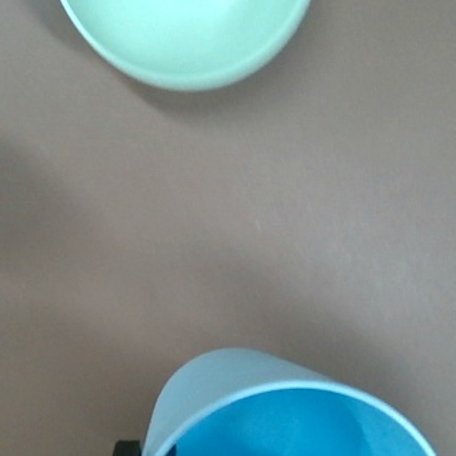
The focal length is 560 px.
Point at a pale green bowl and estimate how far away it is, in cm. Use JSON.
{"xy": [189, 13], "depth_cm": 30.8}
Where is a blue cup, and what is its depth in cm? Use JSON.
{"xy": [280, 442], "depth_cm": 21.4}
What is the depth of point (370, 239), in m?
0.379
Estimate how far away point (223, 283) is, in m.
0.376
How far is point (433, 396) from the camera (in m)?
0.422
